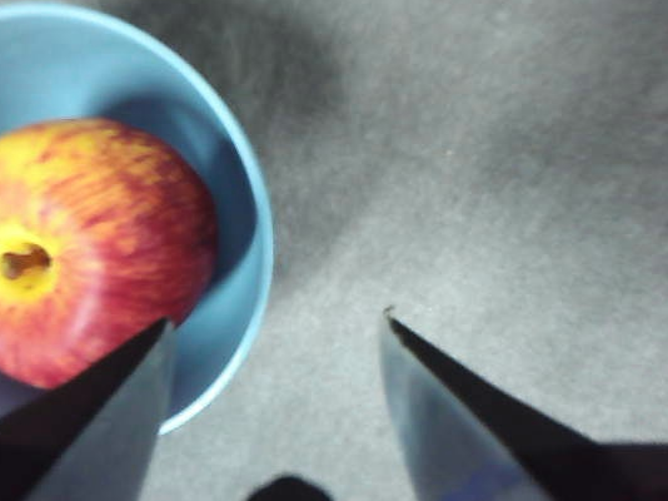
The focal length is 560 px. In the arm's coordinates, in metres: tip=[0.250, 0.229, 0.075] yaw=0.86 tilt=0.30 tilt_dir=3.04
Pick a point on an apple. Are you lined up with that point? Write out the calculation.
Apple: pixel (73, 243)
Going straight down, the gripper lands at: (312, 272)
Gap right in the picture ≈ -0.051 m
Gap up in the picture ≈ 0.019 m
Picture right, in the arm's axes = (cos(yaw), sin(yaw)) = (cos(0.86), sin(0.86)) = (0.652, 0.758)
Picture up, in the arm's axes = (-sin(yaw), cos(yaw)) = (-0.758, 0.652)
Move = gap right · picture right + gap up · picture up = -0.051 · (0.652, 0.758) + 0.019 · (-0.758, 0.652) = (-0.048, -0.026) m
New position = tip + move = (0.250, 0.229) + (-0.048, -0.026) = (0.202, 0.203) m
Length of the move = √((-0.048)² + (-0.026)²) = 0.055 m
Lined up (within 0.02 m)? 0.055 ≥ 0.02, so no
